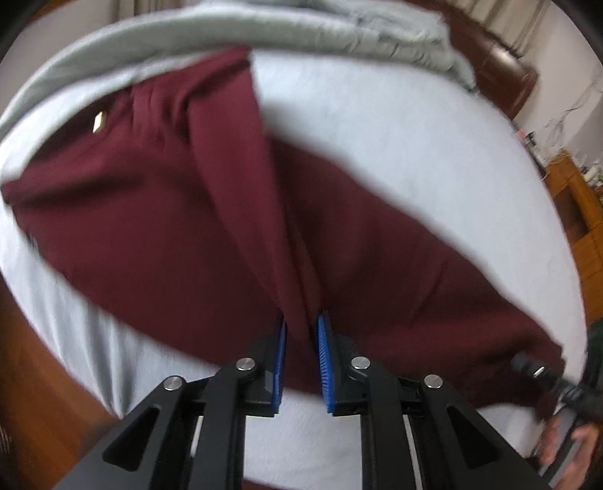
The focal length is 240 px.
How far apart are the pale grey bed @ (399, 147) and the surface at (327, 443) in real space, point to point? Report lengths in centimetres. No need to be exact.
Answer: 42 centimetres
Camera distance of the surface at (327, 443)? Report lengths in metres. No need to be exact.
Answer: 0.14 metres
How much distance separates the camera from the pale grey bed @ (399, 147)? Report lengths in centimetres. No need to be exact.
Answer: 37 centimetres
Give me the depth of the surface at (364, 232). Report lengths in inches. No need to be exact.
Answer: 8 inches
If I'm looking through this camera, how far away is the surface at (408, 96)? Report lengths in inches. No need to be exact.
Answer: 22 inches
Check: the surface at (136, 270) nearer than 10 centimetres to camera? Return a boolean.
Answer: false
